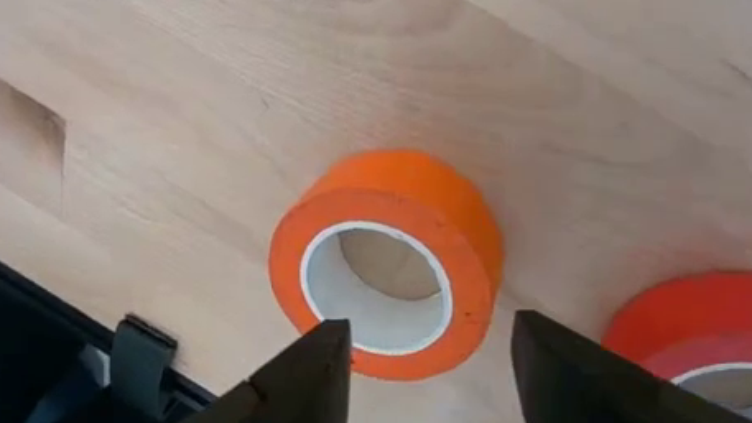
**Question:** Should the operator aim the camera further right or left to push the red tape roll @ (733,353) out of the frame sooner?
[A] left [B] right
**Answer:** [A]

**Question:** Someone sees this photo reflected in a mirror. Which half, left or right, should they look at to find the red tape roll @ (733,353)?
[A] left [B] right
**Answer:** [A]

